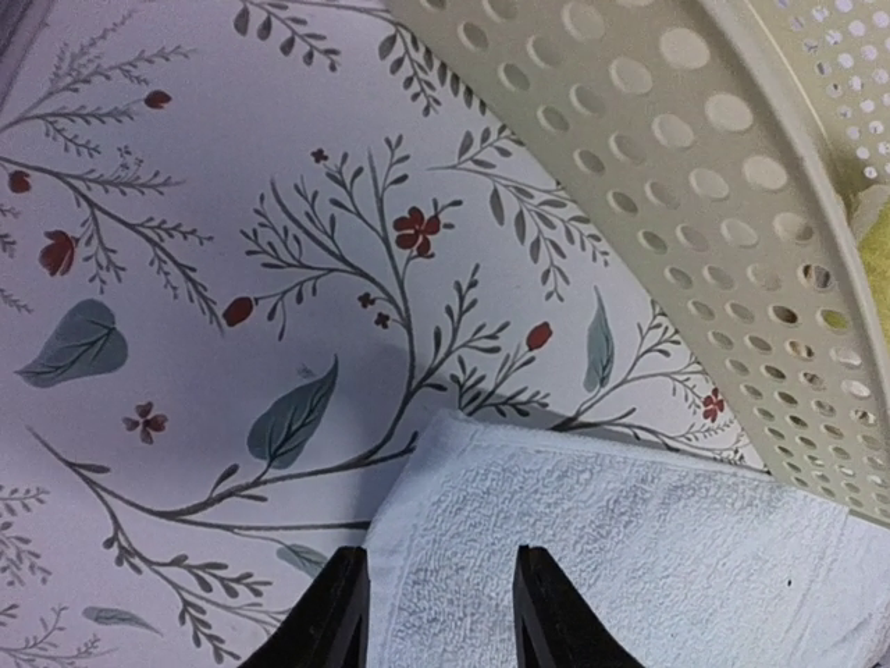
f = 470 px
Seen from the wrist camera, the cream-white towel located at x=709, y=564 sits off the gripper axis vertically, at 89 millimetres down.
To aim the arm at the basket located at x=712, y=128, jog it 53 millimetres right and 89 millimetres up.
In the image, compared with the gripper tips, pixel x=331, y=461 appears higher.
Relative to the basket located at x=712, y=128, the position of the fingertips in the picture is lower.
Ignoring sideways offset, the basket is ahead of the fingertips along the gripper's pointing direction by 24 millimetres.
